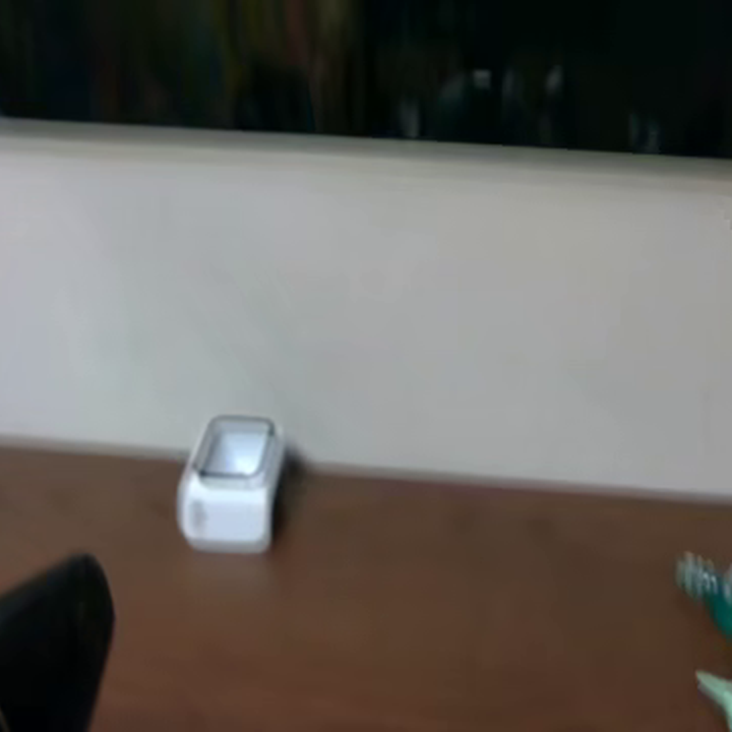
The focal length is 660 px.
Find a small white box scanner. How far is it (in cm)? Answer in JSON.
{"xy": [236, 460], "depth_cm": 67.9}
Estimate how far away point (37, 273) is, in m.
0.741
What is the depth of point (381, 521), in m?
0.712
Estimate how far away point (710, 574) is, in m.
0.623
